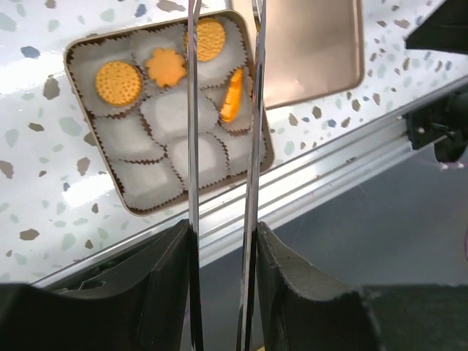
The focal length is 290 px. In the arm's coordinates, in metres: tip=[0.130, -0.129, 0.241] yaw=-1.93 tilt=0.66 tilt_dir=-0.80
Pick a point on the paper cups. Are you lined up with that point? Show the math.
Paper cups: pixel (150, 183)
Spot straight below the gripper: (173, 156)
Error right in the image ≈ -0.029 m
Error up in the image ≈ -0.037 m
Image right, in the arm's axes = (cos(yaw), sin(yaw)) = (cos(-1.93), sin(-1.93)) = (-0.352, -0.936)
Image up, in the arm's axes = (-sin(yaw), cos(yaw)) = (0.936, -0.352)
Move = error right · image right + error up · image up = -0.029 · (-0.352, -0.936) + (-0.037) · (0.936, -0.352) = (-0.024, 0.040) m
Target = tip + move = (0.130, -0.129) + (-0.024, 0.040) = (0.106, -0.089) m
Distance to move = √((-0.024)² + 0.040²) = 0.047 m
Lined up (within 0.02 m)? 0.047 ≥ 0.02, so no
